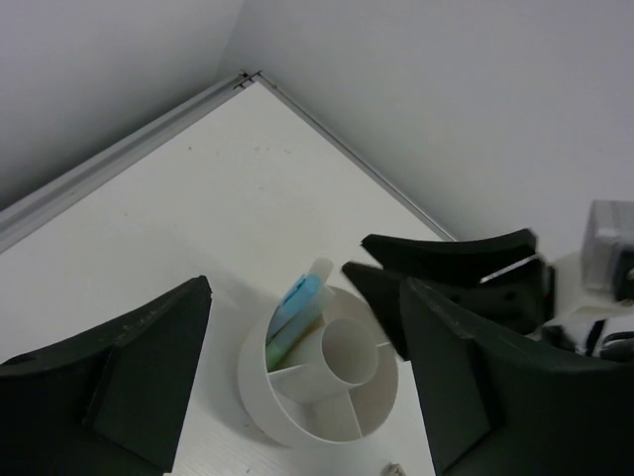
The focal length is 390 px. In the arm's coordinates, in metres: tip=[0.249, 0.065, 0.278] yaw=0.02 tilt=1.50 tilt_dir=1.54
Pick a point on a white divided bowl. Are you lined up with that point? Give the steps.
White divided bowl: pixel (351, 416)
Going straight down, the gripper lands at: (153, 415)
Offset right in the picture ≈ 0.155 m
Offset up in the picture ≈ -0.001 m
Picture right, in the arm's axes = (cos(yaw), sin(yaw)) = (cos(0.02), sin(0.02)) = (1.000, 0.020)
Picture up, in the arm's axes = (-sin(yaw), cos(yaw)) = (-0.020, 1.000)
Move = offset right × picture right + offset up × picture up = 0.155 × (1.000, 0.020) + (-0.001) × (-0.020, 1.000) = (0.155, 0.002) m
Goal = tip + move = (0.249, 0.065) + (0.155, 0.002) = (0.404, 0.067) m
Distance to move = √(0.155² + 0.002²) = 0.155 m
Lined up (within 0.02 m)? 0.155 ≥ 0.02, so no
